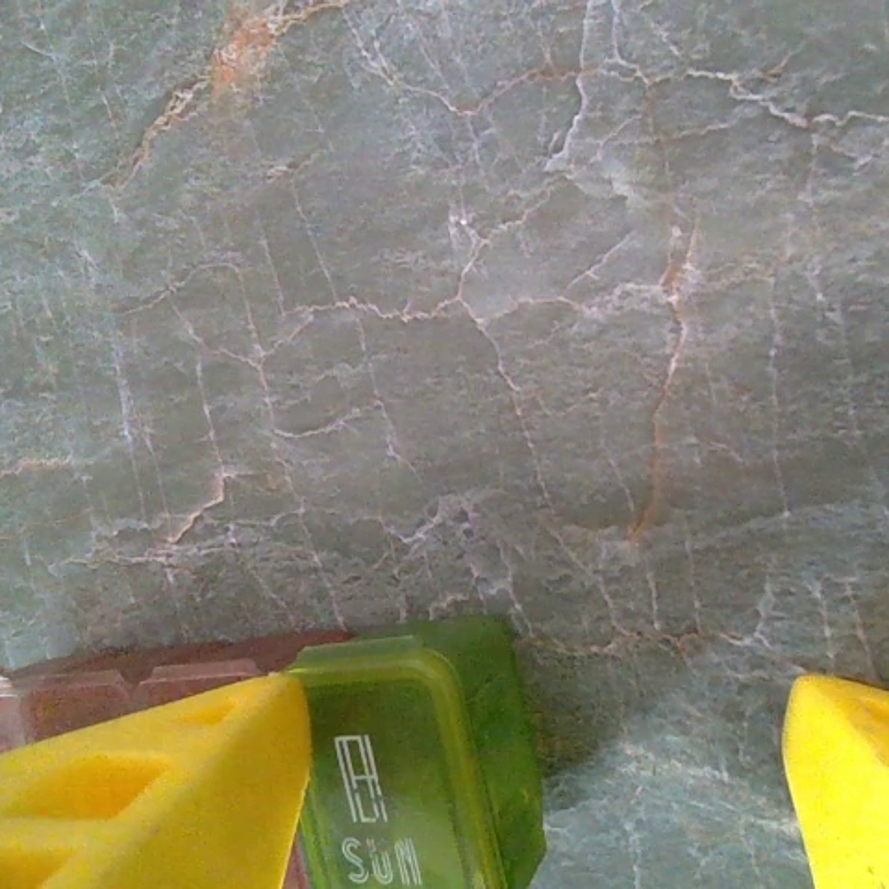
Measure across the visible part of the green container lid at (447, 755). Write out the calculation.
Physical span: about 3.1 cm
Edges: (314, 765), (534, 750)
Apparent span = sqrt((534 - 314)^2 + (765 - 750)^2) = 221 px
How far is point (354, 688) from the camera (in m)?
0.09
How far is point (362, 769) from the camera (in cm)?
9.2
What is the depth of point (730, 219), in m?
0.09
